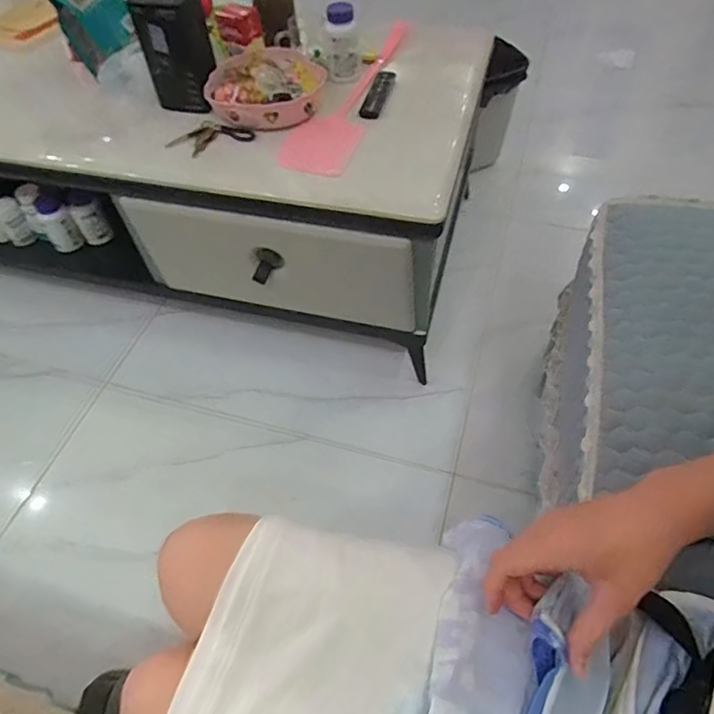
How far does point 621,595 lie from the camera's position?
368mm

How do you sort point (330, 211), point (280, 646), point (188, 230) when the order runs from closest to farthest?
point (280, 646) < point (330, 211) < point (188, 230)

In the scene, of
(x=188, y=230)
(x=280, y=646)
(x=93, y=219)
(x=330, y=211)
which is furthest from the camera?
(x=93, y=219)

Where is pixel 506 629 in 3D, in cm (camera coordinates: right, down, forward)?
(11.7, 21.3, 40.7)

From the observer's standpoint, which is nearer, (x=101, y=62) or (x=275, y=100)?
(x=275, y=100)

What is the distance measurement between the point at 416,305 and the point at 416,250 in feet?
0.444

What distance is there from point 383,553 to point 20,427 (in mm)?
1094

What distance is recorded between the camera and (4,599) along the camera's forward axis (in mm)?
906

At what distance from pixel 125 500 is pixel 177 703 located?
73.0 cm

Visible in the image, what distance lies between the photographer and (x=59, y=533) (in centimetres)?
97.4

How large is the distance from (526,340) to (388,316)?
1.227 feet

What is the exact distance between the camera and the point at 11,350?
1277 mm

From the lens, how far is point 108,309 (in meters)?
1.278

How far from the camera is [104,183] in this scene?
92.6 cm

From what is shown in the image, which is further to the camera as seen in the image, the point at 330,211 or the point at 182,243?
the point at 182,243

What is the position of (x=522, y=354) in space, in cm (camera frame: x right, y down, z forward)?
(38.6, -0.6, 121.2)

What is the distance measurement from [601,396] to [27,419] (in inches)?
47.57

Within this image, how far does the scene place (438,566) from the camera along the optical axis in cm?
44.9

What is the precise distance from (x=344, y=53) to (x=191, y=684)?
102.3 cm

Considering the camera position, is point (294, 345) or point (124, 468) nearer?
point (124, 468)

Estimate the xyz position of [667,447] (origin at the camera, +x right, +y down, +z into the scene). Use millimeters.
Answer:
(345, 101, 580)

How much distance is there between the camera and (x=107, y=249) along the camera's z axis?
48.13 inches

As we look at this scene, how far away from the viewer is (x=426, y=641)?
39.6 cm
